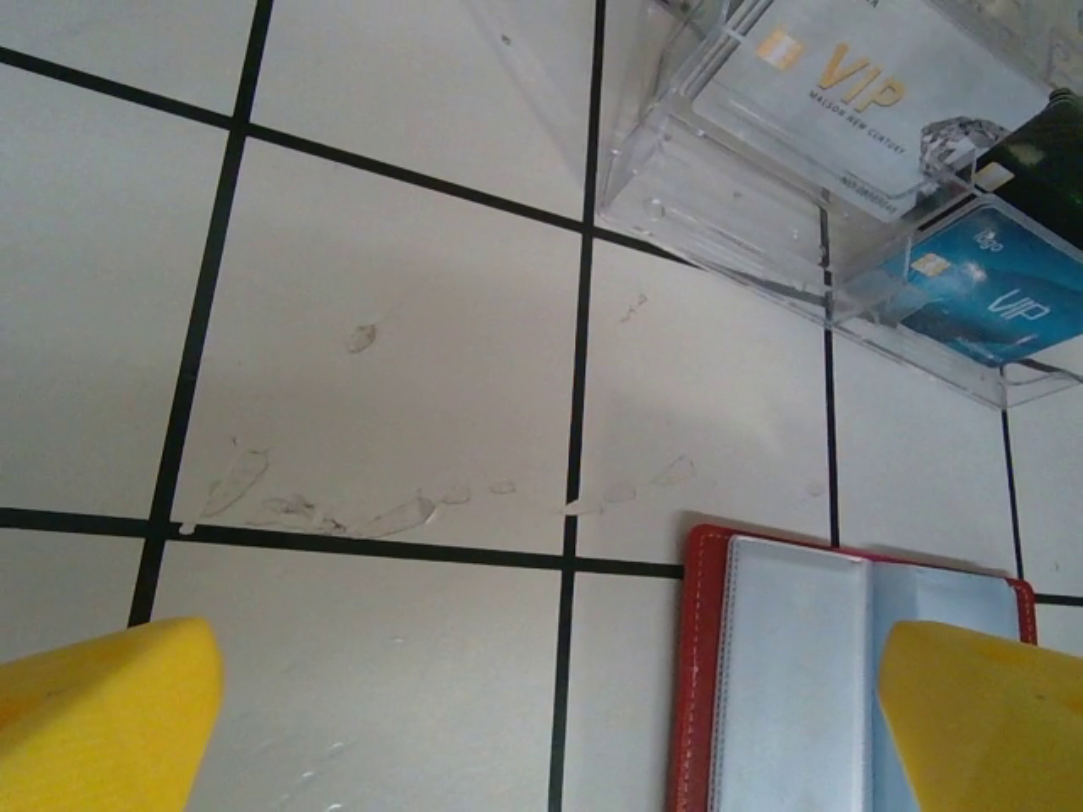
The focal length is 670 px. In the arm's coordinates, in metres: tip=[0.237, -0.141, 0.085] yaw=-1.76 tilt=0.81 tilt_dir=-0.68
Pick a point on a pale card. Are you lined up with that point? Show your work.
Pale card: at (846, 85)
Going straight down, the gripper lands at: (403, 617)
Offset right in the picture ≈ 0.103 m
Offset up in the picture ≈ 0.143 m
Picture right, in the arm's axes = (cos(yaw), sin(yaw)) = (cos(-1.76), sin(-1.76)) = (-0.188, -0.982)
Picture up, in the arm's axes = (-sin(yaw), cos(yaw)) = (0.982, -0.188)
Move = offset right × picture right + offset up × picture up = 0.103 × (-0.188, -0.982) + 0.143 × (0.982, -0.188) = (0.121, -0.128) m
Target = tip + move = (0.237, -0.141) + (0.121, -0.128) = (0.358, -0.269) m
Distance to move = √(0.121² + (-0.128)²) = 0.176 m
Lined up (within 0.02 m)? 0.176 ≥ 0.02, so no
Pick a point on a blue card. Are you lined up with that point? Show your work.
Blue card: at (999, 296)
Going straight down, the gripper lands at: (403, 617)
Offset right in the picture ≈ 0.196 m
Offset up in the picture ≈ 0.104 m
Picture right, in the arm's axes = (cos(yaw), sin(yaw)) = (cos(-1.76), sin(-1.76)) = (-0.188, -0.982)
Picture up, in the arm's axes = (-sin(yaw), cos(yaw)) = (0.982, -0.188)
Move = offset right × picture right + offset up × picture up = 0.196 × (-0.188, -0.982) + 0.104 × (0.982, -0.188) = (0.065, -0.212) m
Target = tip + move = (0.237, -0.141) + (0.065, -0.212) = (0.302, -0.353) m
Distance to move = √(0.065² + (-0.212)²) = 0.222 m
Lined up (within 0.02 m)? 0.222 ≥ 0.02, so no
